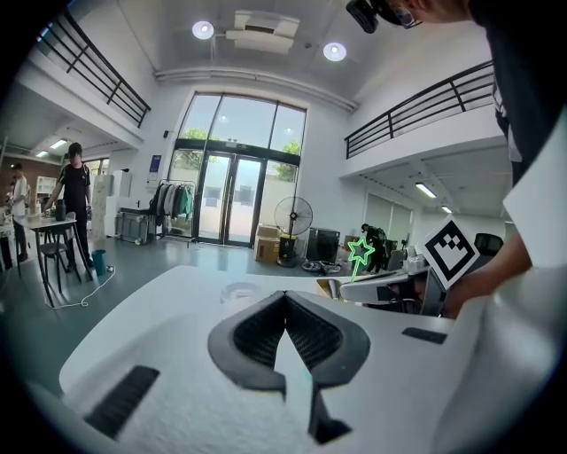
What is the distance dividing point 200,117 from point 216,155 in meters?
1.476

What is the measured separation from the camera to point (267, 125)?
11.321 ft

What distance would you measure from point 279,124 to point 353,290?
4.621 meters

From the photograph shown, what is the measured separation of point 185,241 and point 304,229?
3176mm

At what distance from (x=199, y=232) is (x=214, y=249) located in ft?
2.563

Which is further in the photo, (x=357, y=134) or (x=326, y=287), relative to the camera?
(x=357, y=134)

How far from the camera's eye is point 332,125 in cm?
358.5

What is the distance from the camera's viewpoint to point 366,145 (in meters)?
2.979

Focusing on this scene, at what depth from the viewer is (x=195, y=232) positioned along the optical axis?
10.978 ft

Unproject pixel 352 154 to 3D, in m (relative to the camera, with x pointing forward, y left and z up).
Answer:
(3.537, -2.097, 2.159)

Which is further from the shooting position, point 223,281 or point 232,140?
point 232,140

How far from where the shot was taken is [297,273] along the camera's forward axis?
8.555 ft

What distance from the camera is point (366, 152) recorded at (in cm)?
275.9

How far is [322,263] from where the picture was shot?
2.906m

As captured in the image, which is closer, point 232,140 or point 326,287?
point 326,287

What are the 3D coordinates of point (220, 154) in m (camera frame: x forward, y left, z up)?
(3.272, 1.760, 1.974)

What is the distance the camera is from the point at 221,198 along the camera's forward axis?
3425mm

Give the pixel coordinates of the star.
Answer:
[361,251]
